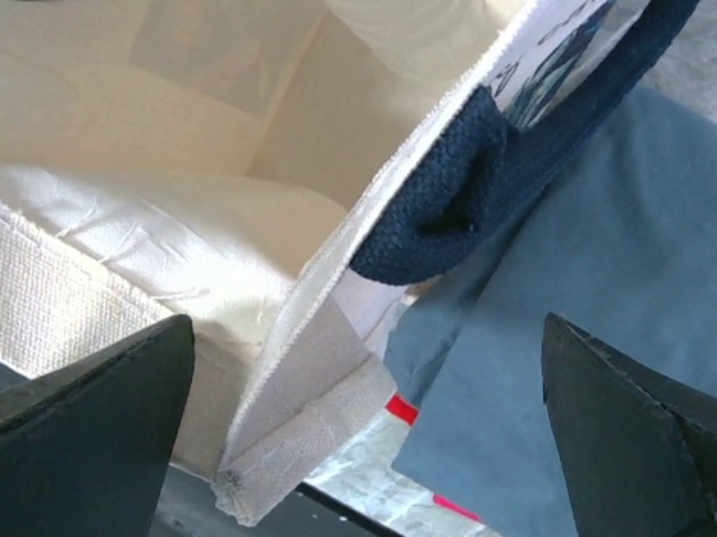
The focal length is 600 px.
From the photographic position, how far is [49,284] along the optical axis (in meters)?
0.14

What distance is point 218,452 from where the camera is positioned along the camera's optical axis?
13.1cm

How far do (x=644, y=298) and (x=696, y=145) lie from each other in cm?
7.5

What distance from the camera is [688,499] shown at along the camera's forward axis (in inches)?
2.84

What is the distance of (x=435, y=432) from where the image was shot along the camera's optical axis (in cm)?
30.8

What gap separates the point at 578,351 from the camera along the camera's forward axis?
116 mm

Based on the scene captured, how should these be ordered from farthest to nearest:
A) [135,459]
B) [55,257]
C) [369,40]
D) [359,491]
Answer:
[359,491] > [369,40] > [55,257] > [135,459]

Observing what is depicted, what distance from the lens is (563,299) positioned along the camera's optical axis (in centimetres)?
28.8

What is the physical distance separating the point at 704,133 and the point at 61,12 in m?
0.26

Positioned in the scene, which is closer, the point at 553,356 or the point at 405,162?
the point at 405,162

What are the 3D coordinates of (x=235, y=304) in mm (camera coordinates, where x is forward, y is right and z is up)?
(151, -30, -9)

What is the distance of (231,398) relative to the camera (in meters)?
0.14

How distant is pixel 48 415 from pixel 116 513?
3.2cm

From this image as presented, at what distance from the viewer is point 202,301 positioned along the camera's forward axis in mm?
149

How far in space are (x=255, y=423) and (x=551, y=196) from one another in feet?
0.70

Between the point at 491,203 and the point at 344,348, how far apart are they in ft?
0.16

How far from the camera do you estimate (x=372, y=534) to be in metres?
0.37

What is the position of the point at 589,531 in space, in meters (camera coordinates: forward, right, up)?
(0.111, 0.043, -0.049)

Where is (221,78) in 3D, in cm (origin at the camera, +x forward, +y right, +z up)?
(28.3, -6.4, 8.9)

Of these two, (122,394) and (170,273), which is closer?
(122,394)

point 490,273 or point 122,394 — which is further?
point 490,273

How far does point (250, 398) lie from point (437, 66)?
0.26 m

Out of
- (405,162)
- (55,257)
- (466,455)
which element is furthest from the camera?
(466,455)
